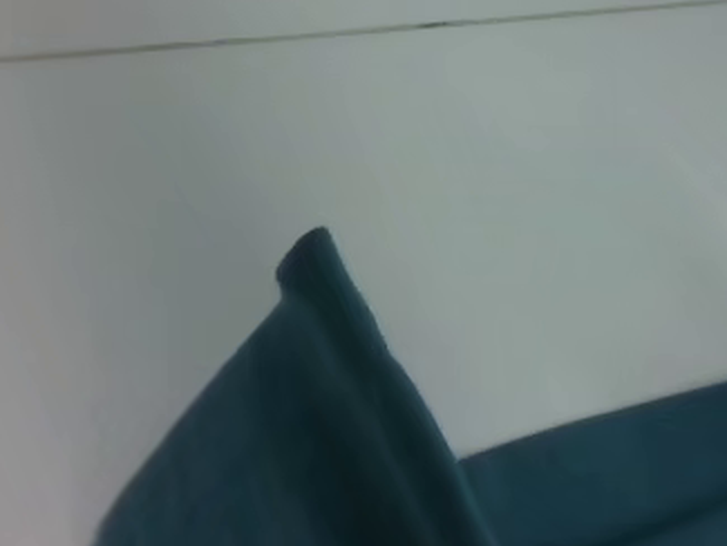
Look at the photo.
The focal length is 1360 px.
[INFO] measured depth of point 119,128: 509 millimeters.
[INFO] 3D dist point 36,307 to point 464,381: 158 millimeters.
[INFO] Distance (point 48,493, point 168,110): 170 millimeters.
[INFO] point 48,493 or point 464,381 in front: Point 48,493.
[INFO] point 119,128 distance from point 616,130: 241 millimeters.
[INFO] point 616,130 distance to camera: 629 millimeters.
